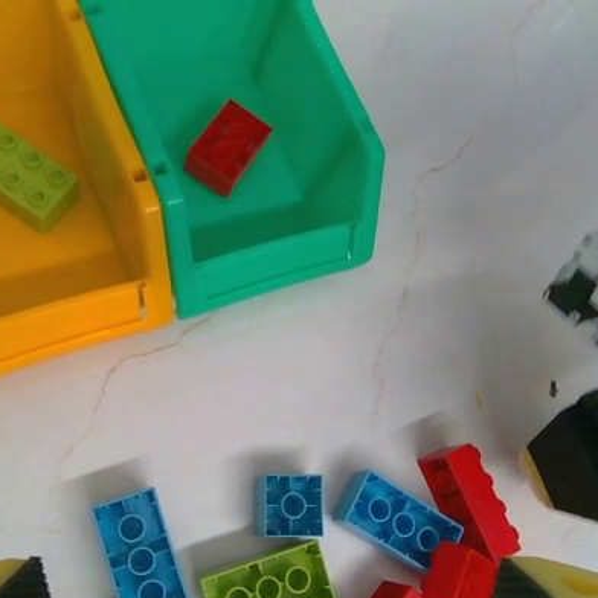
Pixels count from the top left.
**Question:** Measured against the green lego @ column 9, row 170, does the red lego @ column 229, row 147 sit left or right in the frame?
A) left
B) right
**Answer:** B

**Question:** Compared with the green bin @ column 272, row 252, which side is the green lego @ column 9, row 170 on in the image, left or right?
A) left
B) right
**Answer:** A

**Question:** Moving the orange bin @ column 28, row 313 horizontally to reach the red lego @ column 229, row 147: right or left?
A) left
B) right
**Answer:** B

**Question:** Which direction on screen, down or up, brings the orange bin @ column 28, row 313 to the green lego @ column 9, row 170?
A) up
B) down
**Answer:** A

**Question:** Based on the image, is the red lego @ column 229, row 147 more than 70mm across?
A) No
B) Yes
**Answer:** A

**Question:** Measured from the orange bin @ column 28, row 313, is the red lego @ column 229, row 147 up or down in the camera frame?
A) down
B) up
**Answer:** B

